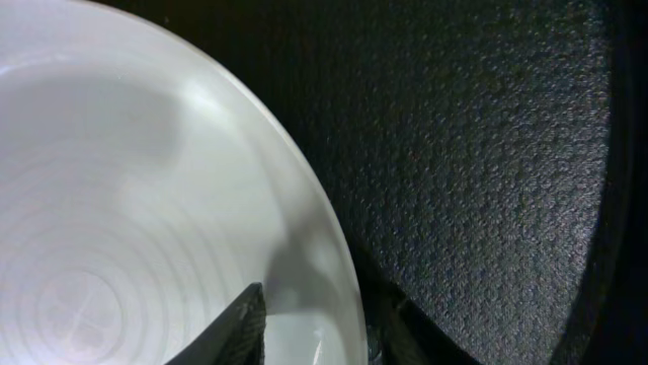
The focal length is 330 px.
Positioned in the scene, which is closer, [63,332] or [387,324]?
[387,324]

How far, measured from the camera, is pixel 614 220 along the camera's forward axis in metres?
0.091

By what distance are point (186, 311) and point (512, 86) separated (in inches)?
4.76

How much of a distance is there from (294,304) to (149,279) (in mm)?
48

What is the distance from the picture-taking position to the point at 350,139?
102 mm

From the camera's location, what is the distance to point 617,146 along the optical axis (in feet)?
0.296

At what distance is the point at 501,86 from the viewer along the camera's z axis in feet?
0.311

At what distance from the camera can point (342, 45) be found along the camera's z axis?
10.1cm

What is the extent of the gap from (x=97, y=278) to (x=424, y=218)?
0.107m

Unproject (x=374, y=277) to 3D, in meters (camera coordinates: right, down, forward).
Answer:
(0.016, 0.029, 0.102)

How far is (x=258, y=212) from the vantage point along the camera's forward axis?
0.327ft

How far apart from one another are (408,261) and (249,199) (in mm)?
52

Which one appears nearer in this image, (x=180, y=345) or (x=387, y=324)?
(x=387, y=324)

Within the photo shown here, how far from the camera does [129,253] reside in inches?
4.13

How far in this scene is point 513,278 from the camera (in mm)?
97

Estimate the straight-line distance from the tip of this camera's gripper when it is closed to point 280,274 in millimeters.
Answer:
15

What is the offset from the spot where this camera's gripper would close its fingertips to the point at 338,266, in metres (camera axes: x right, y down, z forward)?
(0.005, -0.010, 0.001)

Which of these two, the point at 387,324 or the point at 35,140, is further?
the point at 35,140

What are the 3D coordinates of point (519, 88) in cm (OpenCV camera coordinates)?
(5.7, -2.8, 9.4)

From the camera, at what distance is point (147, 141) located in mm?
101

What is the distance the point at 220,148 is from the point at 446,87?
0.070 metres

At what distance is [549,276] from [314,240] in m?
0.070

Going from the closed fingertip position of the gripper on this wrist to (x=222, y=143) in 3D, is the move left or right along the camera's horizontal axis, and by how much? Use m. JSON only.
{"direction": "left", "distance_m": 0.030}

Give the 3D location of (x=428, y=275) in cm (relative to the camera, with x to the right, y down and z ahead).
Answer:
(3.2, 2.8, 10.0)
